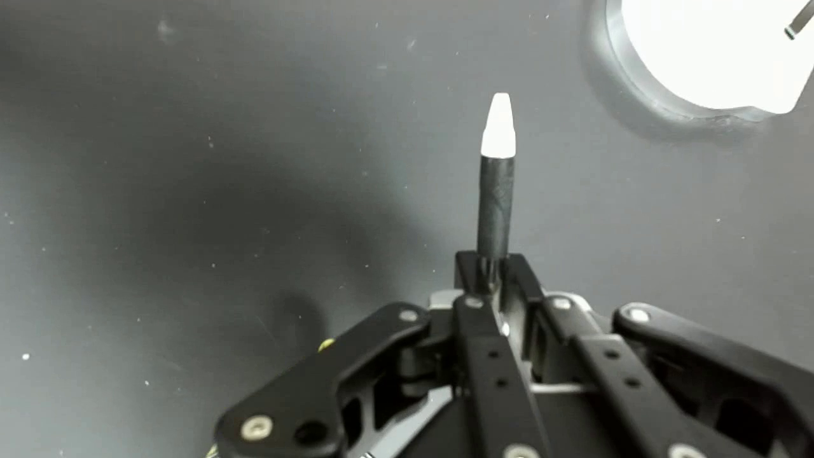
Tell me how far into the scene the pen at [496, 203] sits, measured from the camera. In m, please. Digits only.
0.161
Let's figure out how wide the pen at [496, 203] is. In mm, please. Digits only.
11
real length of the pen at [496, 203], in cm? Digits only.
6.7
